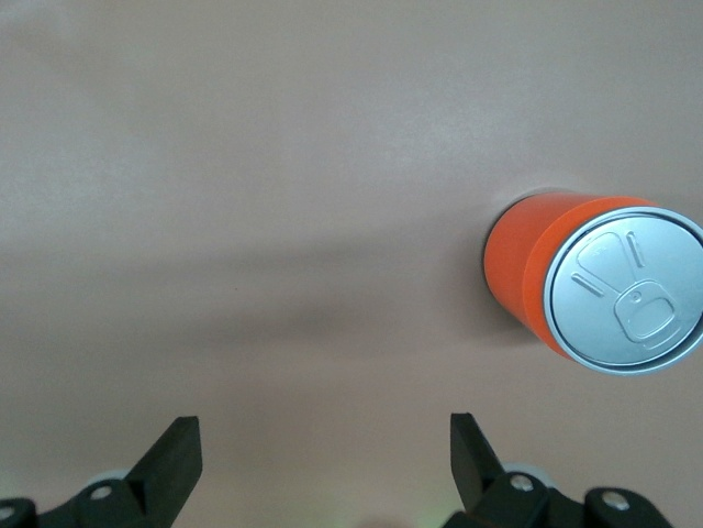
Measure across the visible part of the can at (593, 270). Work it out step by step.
Physical span ≈ 17.4 cm
Endpoints: (593, 195), (593, 369)
Span in pixels = 369 − 195 = 174 px
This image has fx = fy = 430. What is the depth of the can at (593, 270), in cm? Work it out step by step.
Distance from the camera = focal length × physical span / span in pixels = 430 × 17.4 / 174 = 43.0 cm
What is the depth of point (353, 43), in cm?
56.0
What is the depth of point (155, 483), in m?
0.116
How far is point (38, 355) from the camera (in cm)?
67.5
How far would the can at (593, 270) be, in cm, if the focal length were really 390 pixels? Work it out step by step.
Distance from the camera = focal length × physical span / span in pixels = 390 × 17.4 / 174 = 39.0 cm
